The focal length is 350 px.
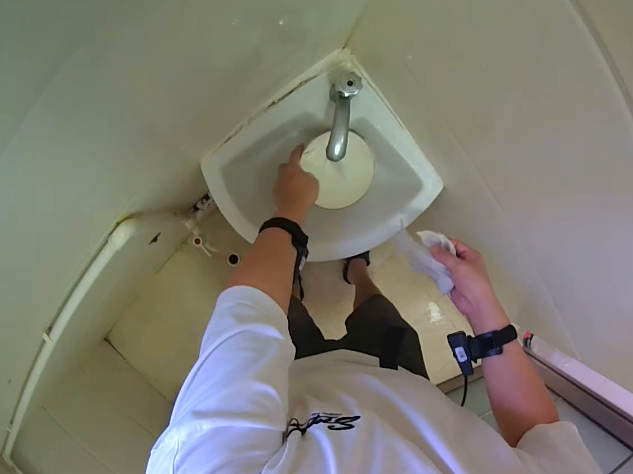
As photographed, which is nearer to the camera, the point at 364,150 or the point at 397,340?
the point at 397,340

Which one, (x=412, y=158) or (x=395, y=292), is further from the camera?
(x=395, y=292)

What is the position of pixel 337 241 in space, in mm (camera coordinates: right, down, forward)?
(38, 9, 630)

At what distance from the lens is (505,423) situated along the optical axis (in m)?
0.375

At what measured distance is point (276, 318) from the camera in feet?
1.222

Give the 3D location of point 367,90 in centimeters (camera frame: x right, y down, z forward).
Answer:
(7.8, -25.8, 56.5)

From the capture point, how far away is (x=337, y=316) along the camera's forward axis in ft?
4.290

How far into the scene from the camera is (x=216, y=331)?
32.5 centimetres

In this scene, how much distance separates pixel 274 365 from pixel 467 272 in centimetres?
32.0

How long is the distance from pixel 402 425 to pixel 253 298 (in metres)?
0.203

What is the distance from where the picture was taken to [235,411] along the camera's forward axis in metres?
0.239

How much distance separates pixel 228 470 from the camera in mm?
190

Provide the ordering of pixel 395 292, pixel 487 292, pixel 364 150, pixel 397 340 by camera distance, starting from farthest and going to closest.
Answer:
pixel 395 292 > pixel 364 150 > pixel 397 340 > pixel 487 292

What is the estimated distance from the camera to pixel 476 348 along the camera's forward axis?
45.1cm

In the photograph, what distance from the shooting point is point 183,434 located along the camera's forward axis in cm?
21.1

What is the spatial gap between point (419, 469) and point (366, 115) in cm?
53.2

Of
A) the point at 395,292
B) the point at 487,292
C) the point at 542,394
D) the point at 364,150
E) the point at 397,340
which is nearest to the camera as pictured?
the point at 542,394

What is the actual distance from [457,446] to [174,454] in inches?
9.92

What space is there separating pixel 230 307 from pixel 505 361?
0.371m

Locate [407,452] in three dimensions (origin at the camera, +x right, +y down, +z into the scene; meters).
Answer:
(0.072, 0.188, 0.251)

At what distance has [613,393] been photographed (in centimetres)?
81.5

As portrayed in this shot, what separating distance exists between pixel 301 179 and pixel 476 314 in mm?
359

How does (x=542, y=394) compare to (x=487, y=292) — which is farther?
(x=487, y=292)
